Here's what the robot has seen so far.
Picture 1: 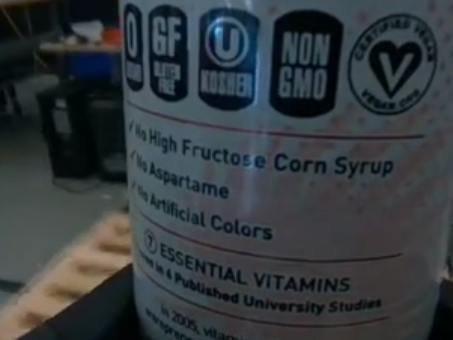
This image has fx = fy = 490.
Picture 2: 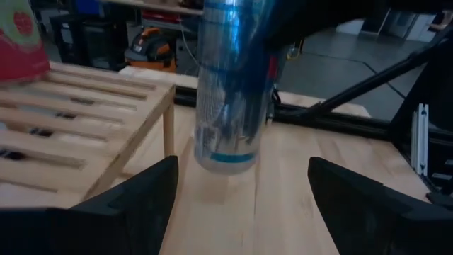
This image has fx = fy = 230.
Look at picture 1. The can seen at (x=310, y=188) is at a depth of 6.0 cm.
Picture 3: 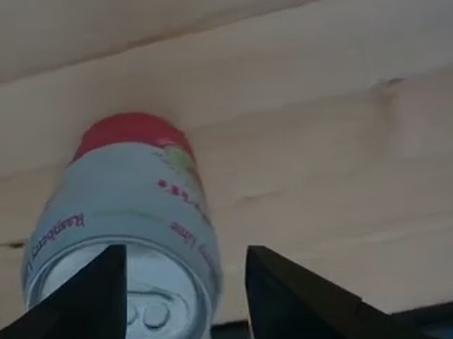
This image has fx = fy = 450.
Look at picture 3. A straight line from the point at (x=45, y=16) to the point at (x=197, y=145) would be 9.6 cm long.
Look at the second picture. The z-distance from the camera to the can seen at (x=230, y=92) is 15.5 cm.
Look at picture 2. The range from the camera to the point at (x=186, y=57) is 320.0 cm.
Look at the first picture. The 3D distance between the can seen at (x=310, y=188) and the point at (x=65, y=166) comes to 304.0 cm.
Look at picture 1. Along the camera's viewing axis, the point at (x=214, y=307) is 6.7 cm out.
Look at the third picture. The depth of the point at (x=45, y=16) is 20.0 cm.
